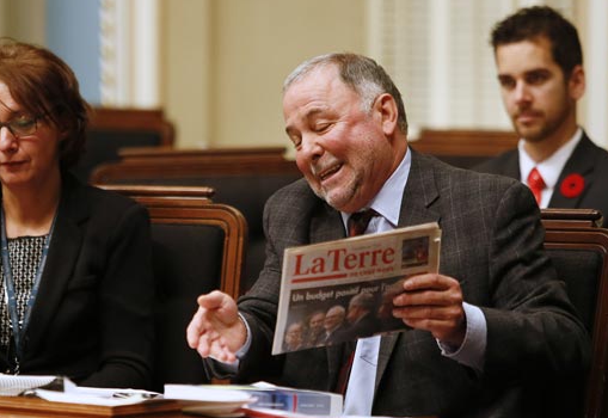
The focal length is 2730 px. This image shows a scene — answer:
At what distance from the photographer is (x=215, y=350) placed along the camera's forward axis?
495 cm

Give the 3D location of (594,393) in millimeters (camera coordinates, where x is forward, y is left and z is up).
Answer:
(5165, -550, -350)

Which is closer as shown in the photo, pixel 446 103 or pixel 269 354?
pixel 269 354

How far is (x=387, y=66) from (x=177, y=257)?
840cm

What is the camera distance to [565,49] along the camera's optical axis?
27.8 feet

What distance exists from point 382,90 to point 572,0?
7940 millimetres

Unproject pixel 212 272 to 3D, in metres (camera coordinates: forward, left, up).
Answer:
(6.25, 0.21, -0.15)

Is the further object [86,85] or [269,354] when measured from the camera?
[86,85]

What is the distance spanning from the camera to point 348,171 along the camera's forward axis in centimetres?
519

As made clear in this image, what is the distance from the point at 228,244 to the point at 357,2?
9.18 meters

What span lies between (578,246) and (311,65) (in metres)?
0.64

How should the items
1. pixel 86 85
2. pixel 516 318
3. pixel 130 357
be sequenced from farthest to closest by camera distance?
pixel 86 85 → pixel 130 357 → pixel 516 318

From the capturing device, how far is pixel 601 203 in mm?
7548

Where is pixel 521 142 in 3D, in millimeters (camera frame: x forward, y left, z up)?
(8498, -677, 207)

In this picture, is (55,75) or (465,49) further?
(465,49)

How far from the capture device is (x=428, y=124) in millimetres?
14335

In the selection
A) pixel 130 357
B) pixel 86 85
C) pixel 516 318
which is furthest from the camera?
pixel 86 85

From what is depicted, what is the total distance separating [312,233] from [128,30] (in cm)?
883

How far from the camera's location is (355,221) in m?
5.36

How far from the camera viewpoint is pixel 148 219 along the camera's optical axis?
6.32 metres

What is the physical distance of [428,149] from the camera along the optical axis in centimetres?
1030

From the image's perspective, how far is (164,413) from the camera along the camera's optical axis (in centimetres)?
395

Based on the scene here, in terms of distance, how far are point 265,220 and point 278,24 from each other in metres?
9.82
